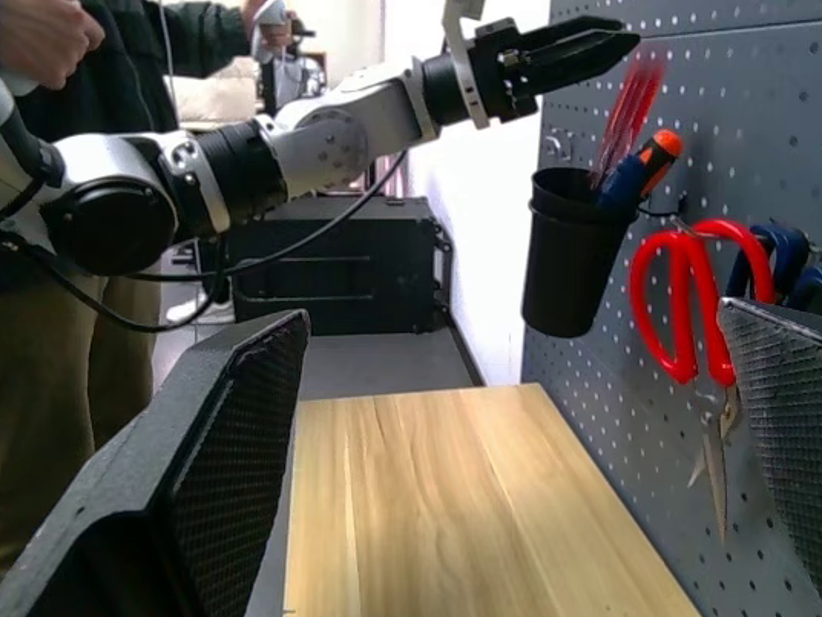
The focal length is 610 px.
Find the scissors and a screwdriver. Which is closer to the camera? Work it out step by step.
Scissors: at (684, 243), depth ~ 31.5 cm
Screwdriver: at (640, 172), depth ~ 39.3 cm
Depths: 31.5 < 39.3
Answer: scissors
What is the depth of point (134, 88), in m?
0.845
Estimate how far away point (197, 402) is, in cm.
6.7
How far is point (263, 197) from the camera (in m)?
0.381
